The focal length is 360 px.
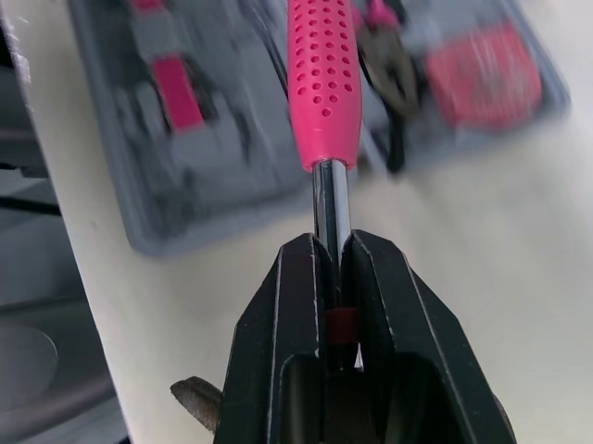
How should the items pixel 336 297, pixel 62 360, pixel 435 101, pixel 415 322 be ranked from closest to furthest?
pixel 415 322 < pixel 336 297 < pixel 435 101 < pixel 62 360

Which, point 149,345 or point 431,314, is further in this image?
point 149,345

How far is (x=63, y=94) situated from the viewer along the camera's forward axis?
0.217 m

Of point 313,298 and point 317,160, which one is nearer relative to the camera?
point 313,298

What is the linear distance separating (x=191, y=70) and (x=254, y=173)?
0.221 feet

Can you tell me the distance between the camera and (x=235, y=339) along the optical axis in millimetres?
61

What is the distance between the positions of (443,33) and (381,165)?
8.2 centimetres

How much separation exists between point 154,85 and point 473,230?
0.190m

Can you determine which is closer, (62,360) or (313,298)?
(313,298)

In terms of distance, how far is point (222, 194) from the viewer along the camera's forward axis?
0.189 meters

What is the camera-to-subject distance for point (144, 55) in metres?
0.198

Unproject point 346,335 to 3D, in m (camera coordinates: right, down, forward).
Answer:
(0.011, 0.024, 0.077)

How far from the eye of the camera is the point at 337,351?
0.077 m

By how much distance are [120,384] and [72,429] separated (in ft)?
0.515

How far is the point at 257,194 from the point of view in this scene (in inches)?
7.43

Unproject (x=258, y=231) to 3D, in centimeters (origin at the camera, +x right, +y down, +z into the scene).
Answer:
(-2.0, 0.5, 19.1)

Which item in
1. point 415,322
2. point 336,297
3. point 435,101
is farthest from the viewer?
point 435,101

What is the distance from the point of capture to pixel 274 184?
0.189 metres

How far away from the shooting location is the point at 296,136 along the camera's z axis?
0.357ft

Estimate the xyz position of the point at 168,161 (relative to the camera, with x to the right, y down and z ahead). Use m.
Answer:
(-0.067, -0.032, 0.190)

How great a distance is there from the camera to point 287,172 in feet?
0.623

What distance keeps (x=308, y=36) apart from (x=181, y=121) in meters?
0.099

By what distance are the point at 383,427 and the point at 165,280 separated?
15.1 cm
